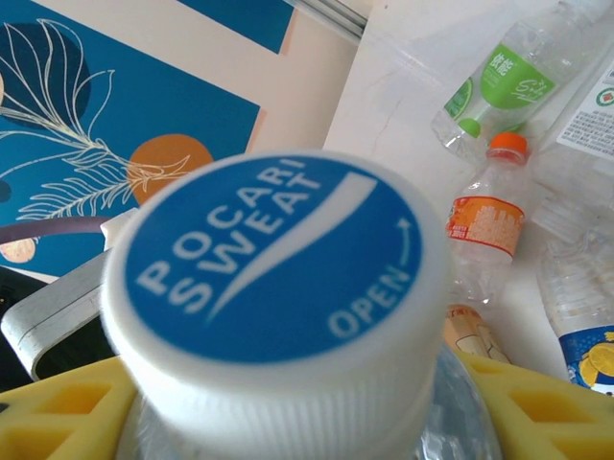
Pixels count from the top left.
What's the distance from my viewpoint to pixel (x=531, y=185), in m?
0.319 metres
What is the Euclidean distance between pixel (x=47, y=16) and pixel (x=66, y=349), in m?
0.681 metres
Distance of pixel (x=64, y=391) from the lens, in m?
0.067 metres
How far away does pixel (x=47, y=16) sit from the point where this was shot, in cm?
57.8 centimetres
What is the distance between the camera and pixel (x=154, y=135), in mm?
665 millimetres
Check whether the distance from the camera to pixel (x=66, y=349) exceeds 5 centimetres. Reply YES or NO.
YES
